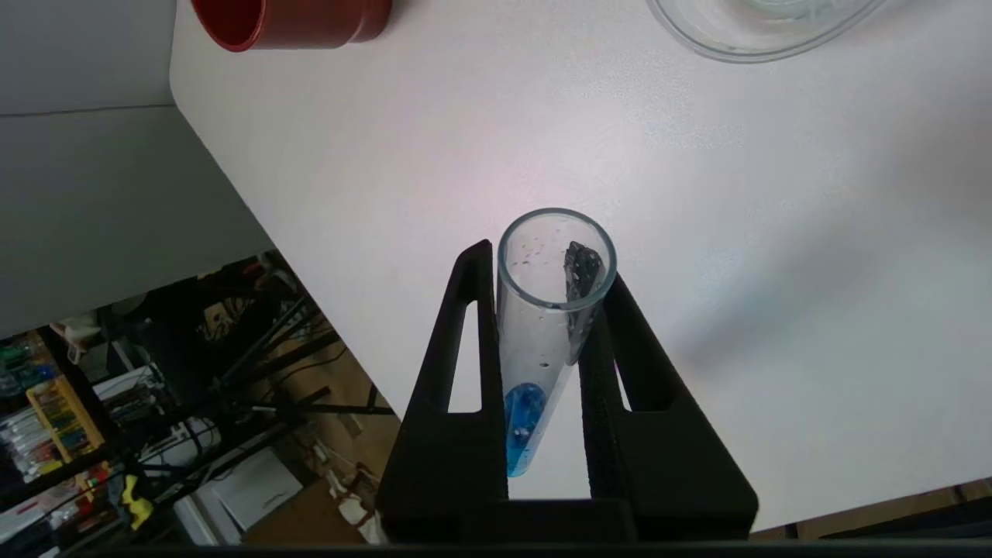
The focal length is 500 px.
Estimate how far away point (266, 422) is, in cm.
248.8
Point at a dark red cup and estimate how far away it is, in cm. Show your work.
Location: (273, 28)
Edge pixels: (203, 25), (384, 25)
Apparent size = 384 − 203 = 181 px
True size ≈ 10.2 cm
Depth = focal length × true size / apparent size = 500 × 10.2 / 181 = 28.2 cm
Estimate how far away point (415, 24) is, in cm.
30.7
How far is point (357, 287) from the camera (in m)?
0.43
